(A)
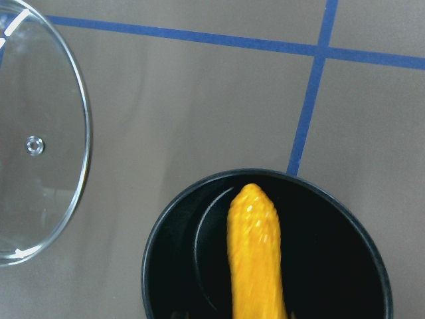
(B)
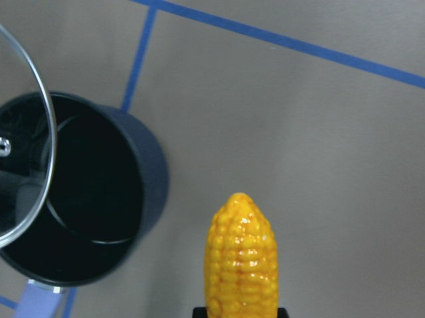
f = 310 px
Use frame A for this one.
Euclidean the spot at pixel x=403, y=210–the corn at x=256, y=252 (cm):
13.8
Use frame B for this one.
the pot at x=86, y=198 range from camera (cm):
35.2
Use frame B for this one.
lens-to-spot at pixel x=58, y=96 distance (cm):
26.0
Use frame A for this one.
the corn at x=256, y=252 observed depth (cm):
22.5
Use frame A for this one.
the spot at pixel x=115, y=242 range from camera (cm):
34.8
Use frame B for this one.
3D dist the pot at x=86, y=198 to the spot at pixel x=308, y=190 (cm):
24.6
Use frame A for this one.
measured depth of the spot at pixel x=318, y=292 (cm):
27.4
